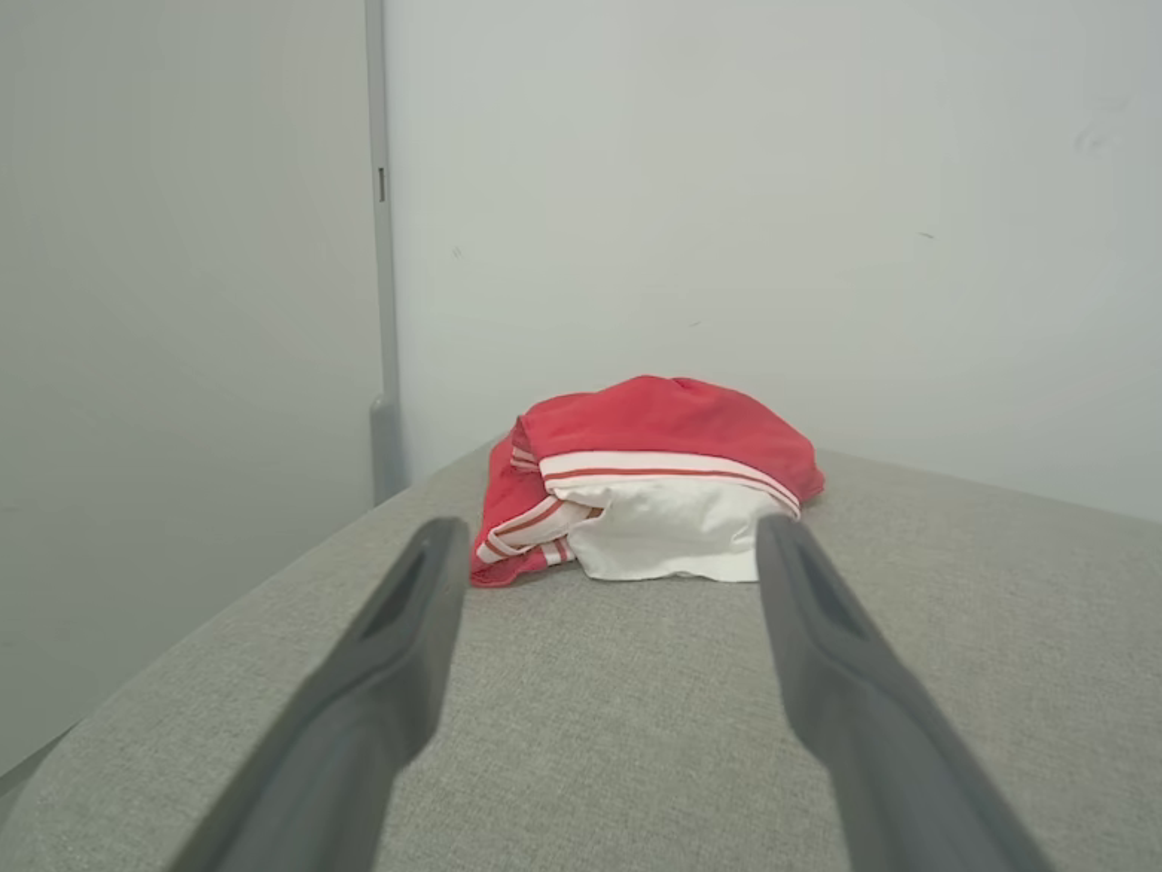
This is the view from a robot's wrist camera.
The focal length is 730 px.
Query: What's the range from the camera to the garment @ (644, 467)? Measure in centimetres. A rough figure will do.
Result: Around 38 cm
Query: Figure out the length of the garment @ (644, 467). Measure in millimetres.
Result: Around 203 mm
